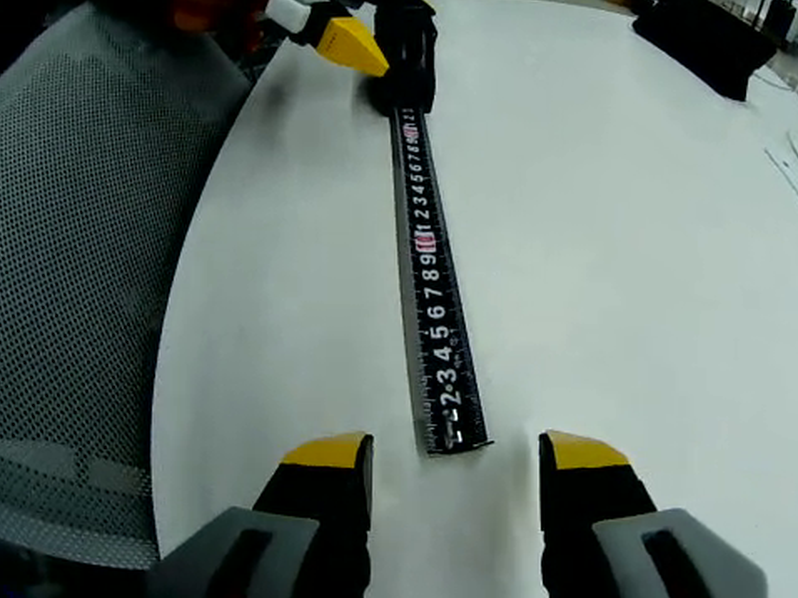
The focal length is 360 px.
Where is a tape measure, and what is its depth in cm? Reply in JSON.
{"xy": [451, 420], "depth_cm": 13.3}
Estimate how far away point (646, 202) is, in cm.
21.7
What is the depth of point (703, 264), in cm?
19.0
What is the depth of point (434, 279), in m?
0.169
